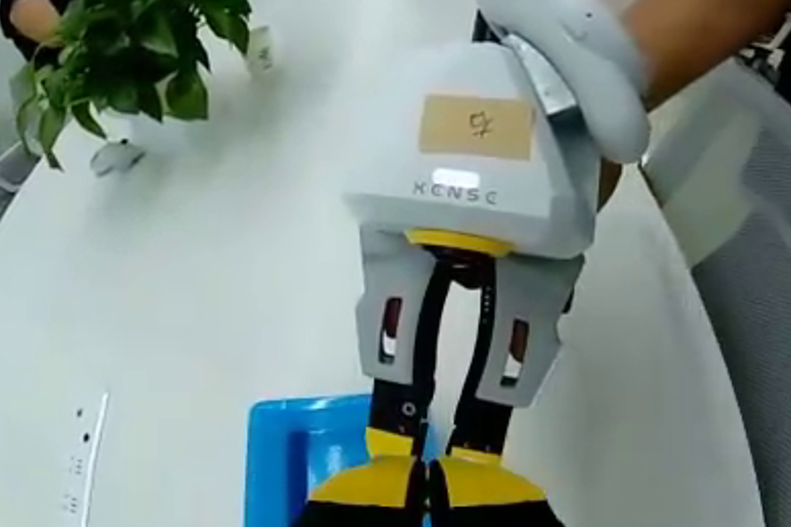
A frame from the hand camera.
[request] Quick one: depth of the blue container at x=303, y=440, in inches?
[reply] The blue container at x=303, y=440 sits about 11.7 in away.
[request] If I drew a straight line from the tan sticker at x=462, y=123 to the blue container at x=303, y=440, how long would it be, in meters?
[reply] That's roughly 0.278 m.
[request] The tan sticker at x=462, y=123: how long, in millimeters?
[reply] Looks like 26 mm.
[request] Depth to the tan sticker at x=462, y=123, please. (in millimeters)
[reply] Close to 97 mm.
